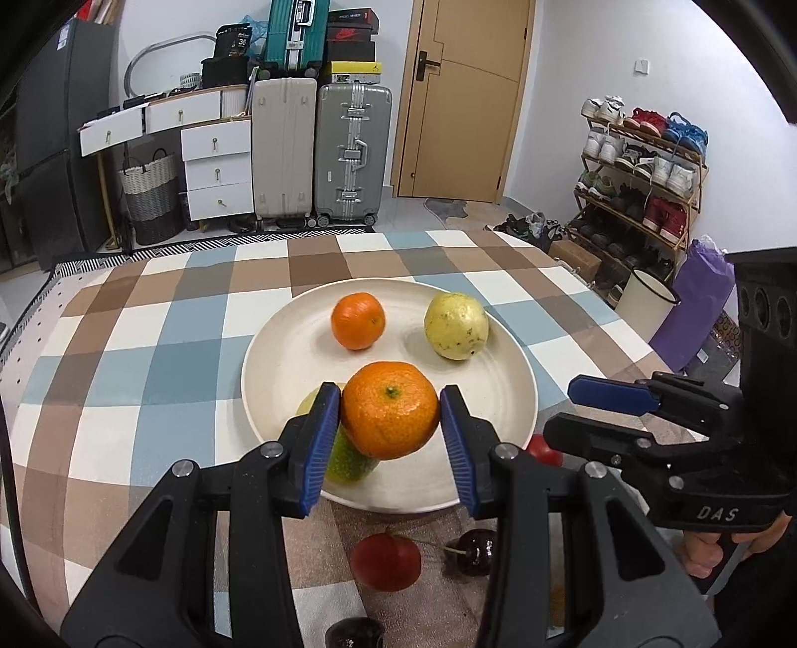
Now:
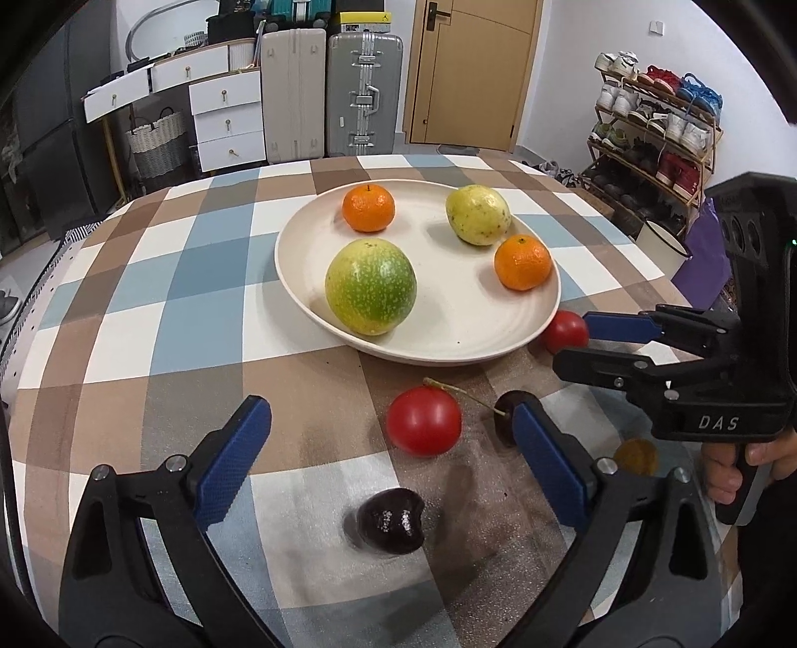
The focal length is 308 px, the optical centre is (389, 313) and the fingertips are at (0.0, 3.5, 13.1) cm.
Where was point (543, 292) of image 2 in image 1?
[518, 413]
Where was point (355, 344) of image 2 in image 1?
[321, 493]
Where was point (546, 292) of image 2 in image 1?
[520, 413]
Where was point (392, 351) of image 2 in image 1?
[355, 502]
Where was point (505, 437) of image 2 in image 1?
[467, 569]
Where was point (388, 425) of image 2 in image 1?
[352, 562]
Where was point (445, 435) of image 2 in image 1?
[404, 577]
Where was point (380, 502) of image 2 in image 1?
[345, 629]
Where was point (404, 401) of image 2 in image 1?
[366, 547]
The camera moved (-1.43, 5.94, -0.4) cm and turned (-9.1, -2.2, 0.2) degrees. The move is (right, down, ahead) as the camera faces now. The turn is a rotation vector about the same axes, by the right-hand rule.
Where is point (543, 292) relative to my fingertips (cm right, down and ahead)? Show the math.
Match in image 1: (518, 413)
Lens distortion: too large to triangulate
Depth ≈ 22.6 cm
Right of the camera ≈ 12.4 cm
Down from the camera ≈ -1.6 cm
From the fingertips = (right, down, depth) - fingertips = (12.4, -1.6, 22.6) - (0.0, 3.5, 13.1) = (12.4, -5.1, 9.5) cm
If I closed now, would that point be between the fingertips? no
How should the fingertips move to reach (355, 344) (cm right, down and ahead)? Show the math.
Match in image 1: (321, 493)
Lens distortion: too large to triangulate
Depth ≈ 16.6 cm
Right of the camera = (x - centre x) * depth / focal length = (355 - 389) * 16.6 / 308 = -1.8 cm
Down from the camera = (y - centre y) * depth / focal length = (344 - 313) * 16.6 / 308 = 1.7 cm
From the fingertips = (right, down, depth) - fingertips = (-1.8, 1.7, 16.6) - (0.0, 3.5, 13.1) = (-1.8, -1.8, 3.5) cm
If I closed now, would that point be between the fingertips? no
